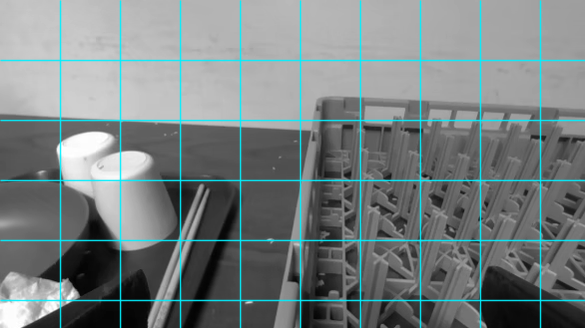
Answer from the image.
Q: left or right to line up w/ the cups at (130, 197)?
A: Left
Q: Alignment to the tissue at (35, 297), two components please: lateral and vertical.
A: 197 mm to the left / 98 mm down
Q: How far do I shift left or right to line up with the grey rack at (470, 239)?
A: 158 mm to the right
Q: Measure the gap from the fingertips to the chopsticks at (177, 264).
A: 253 mm
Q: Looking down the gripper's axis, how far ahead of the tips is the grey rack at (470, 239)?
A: 207 mm
